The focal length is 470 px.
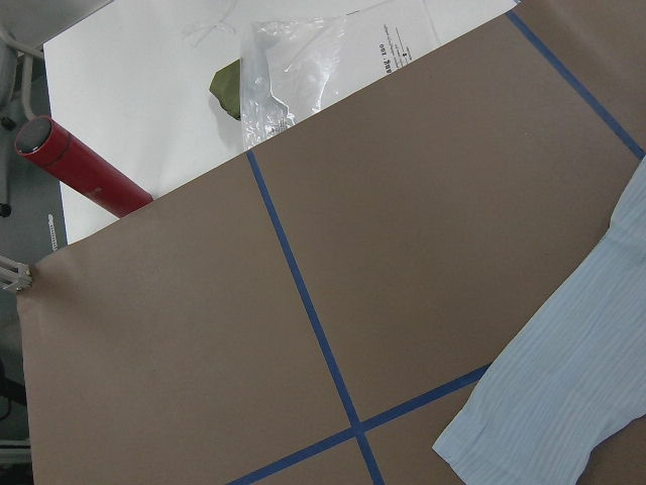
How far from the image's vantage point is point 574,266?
484 millimetres

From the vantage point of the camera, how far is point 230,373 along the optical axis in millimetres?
549

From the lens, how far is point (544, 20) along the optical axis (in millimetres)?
606

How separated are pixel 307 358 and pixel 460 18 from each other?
61.7 cm

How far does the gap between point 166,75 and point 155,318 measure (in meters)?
0.559

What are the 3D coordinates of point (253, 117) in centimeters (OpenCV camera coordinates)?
(-11.3, -20.8, 76.5)

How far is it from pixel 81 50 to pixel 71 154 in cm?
55.3

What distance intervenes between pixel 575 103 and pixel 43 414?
76.2cm

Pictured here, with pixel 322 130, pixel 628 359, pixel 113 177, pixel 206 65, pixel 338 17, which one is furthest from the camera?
pixel 206 65

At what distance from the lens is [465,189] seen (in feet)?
1.809

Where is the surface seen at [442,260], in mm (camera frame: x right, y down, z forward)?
(134, 17, 527)

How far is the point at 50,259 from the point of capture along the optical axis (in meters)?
0.699

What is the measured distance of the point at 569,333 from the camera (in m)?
0.460

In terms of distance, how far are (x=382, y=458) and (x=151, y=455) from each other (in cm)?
26.6

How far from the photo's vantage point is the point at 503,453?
1.436ft

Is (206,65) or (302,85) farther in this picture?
(206,65)

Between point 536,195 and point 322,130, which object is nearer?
point 536,195

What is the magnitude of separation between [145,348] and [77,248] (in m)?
0.211

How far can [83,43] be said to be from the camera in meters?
1.066

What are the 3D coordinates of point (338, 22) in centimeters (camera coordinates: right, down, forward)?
(2.8, -40.4, 85.3)

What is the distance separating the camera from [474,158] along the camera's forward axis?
0.563 m

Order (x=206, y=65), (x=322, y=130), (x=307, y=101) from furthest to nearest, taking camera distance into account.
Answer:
(x=206, y=65)
(x=307, y=101)
(x=322, y=130)
